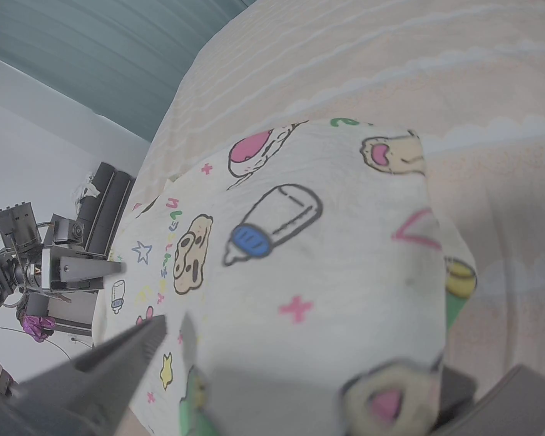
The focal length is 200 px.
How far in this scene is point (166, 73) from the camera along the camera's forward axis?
1238 mm

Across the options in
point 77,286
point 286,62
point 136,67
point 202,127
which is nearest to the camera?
point 77,286

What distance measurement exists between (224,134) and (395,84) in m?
0.20

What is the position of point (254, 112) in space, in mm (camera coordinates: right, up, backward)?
(-18, 126, -221)

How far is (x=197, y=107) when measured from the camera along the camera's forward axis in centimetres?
38.1

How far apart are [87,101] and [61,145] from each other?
0.50m

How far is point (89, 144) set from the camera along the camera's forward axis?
1325 mm

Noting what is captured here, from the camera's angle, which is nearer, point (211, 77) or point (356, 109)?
point (356, 109)

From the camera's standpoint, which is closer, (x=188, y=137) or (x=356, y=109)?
(x=356, y=109)

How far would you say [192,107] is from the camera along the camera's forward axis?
405mm

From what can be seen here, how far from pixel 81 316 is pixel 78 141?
1.69 meters

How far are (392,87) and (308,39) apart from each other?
0.18m

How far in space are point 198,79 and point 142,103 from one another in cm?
147.1

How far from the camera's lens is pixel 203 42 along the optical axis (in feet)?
3.45

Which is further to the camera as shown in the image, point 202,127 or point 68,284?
point 202,127

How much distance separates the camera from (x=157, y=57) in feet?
3.57

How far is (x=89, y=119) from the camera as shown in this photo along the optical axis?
129.8 cm

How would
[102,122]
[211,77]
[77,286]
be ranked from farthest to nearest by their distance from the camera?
[102,122]
[211,77]
[77,286]

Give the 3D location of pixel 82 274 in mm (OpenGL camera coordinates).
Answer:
(-208, -65, -155)

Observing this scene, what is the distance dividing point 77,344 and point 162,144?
7.005 feet

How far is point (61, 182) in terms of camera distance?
1.15 metres

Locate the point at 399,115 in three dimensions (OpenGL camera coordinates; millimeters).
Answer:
(87, 67, -116)

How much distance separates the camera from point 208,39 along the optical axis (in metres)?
1.03
